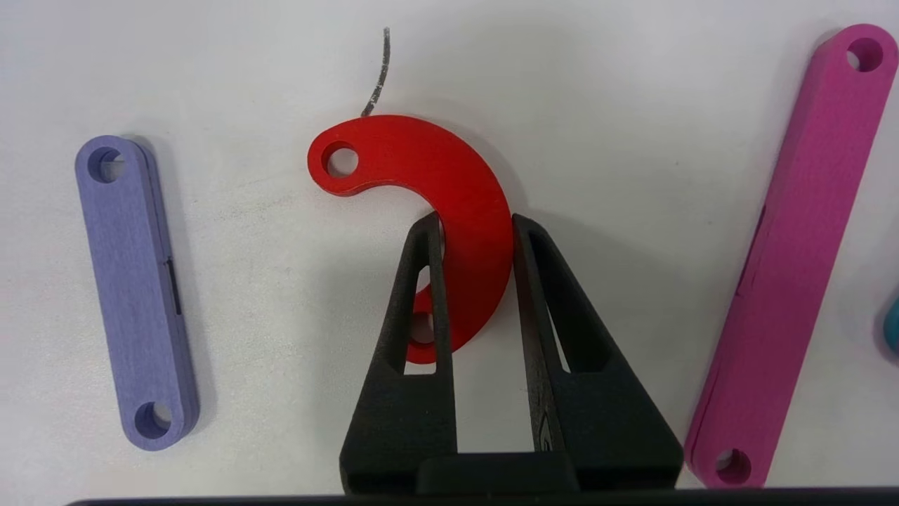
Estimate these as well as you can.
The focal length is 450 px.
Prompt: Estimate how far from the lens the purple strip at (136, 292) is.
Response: The camera is 12 cm from the purple strip at (136, 292).

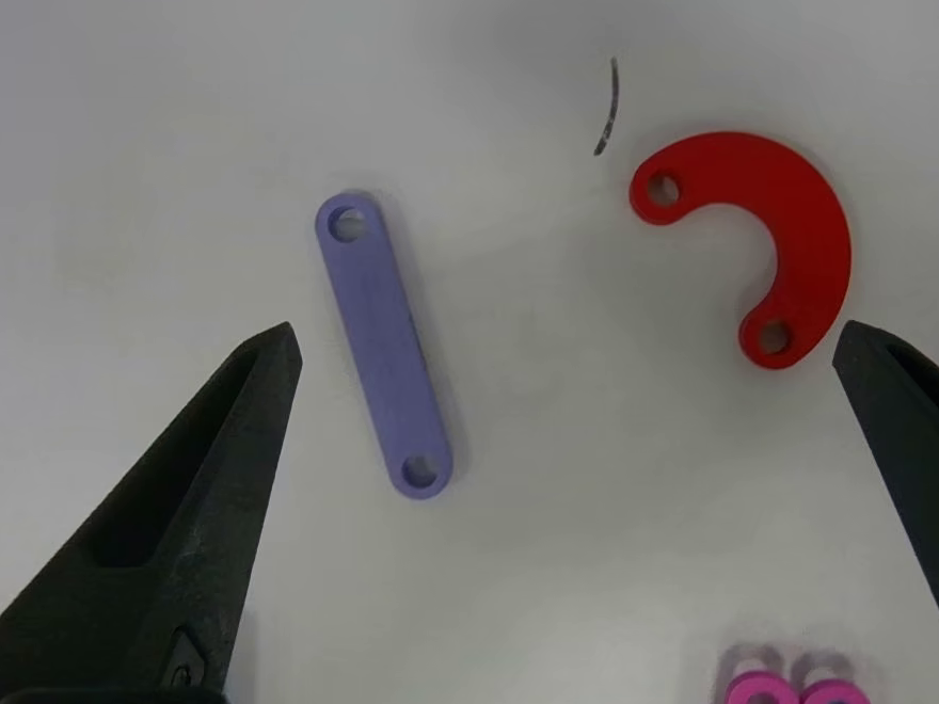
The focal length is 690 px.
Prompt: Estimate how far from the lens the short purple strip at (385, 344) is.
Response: The camera is 19 cm from the short purple strip at (385, 344).

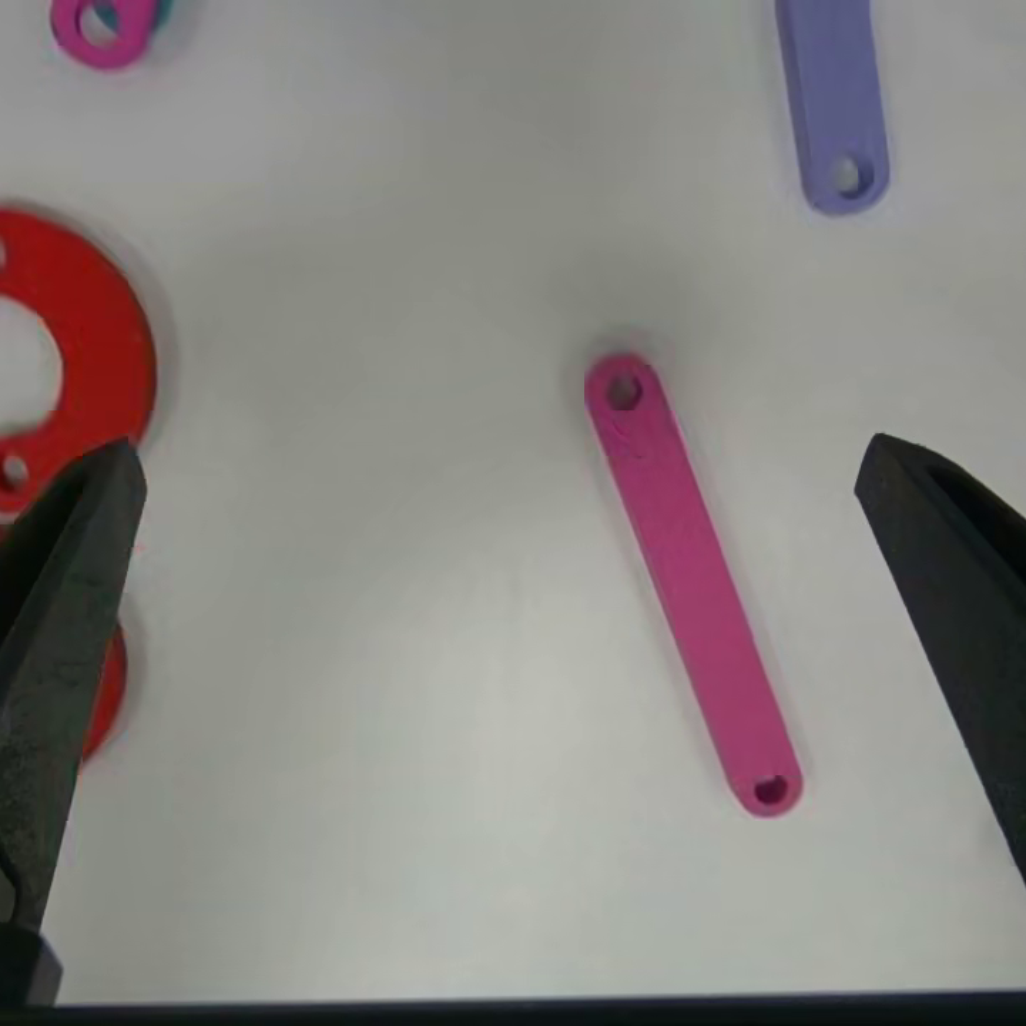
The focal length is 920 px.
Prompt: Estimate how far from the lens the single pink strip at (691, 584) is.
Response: The camera is 23 cm from the single pink strip at (691, 584).

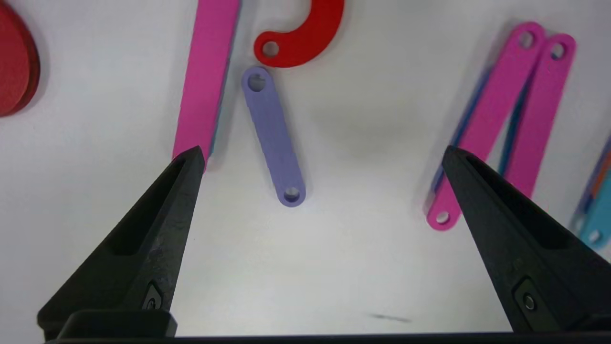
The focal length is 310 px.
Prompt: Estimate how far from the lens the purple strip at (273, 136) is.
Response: The camera is 19 cm from the purple strip at (273, 136).

